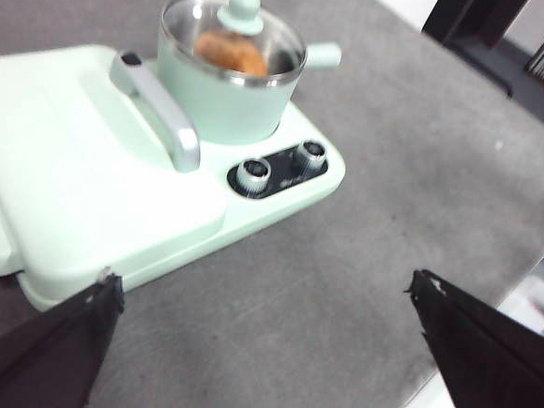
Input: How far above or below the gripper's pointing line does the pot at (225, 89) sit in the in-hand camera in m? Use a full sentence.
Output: On the wrist cam picture, the pot at (225, 89) is away from where the fingers aim, vertically, by 0.012 m up.
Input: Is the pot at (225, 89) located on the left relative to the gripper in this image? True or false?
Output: true
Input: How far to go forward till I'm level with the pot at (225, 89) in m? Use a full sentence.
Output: The fingertips would draw even with the pot at (225, 89) after a forward move of 0.313 m.
